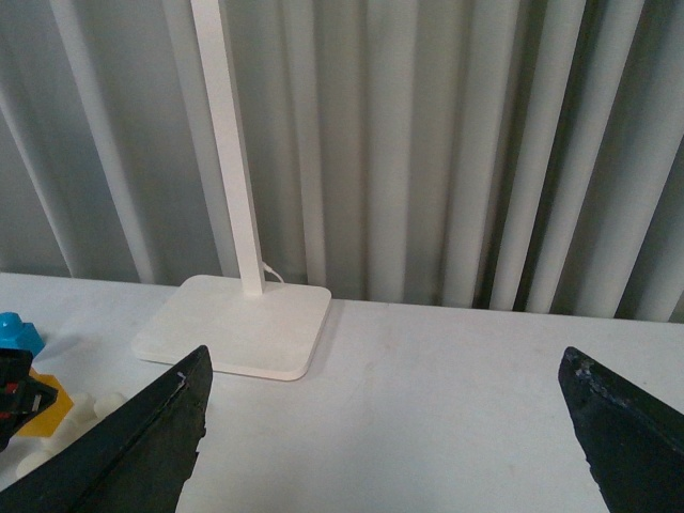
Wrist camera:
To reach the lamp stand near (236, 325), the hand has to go left.
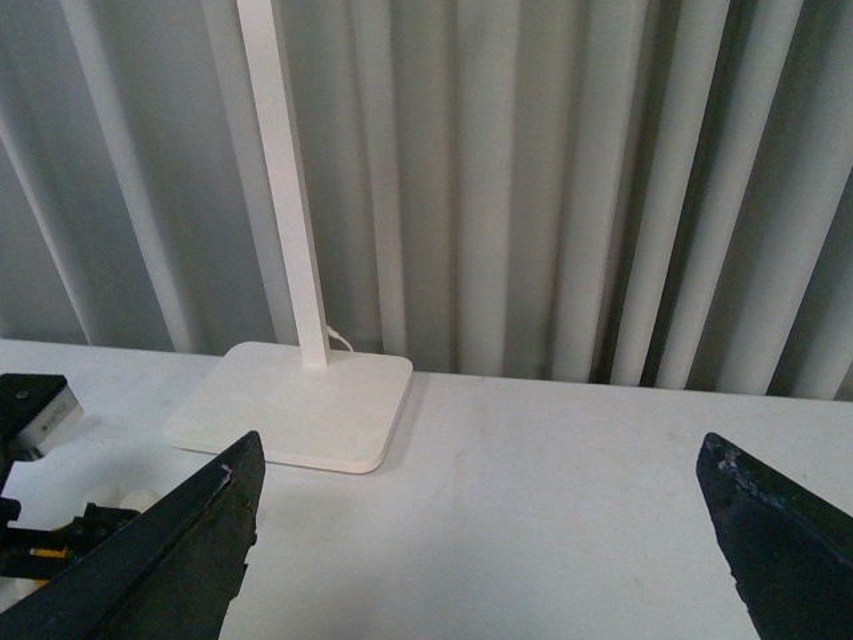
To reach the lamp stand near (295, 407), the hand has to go left.
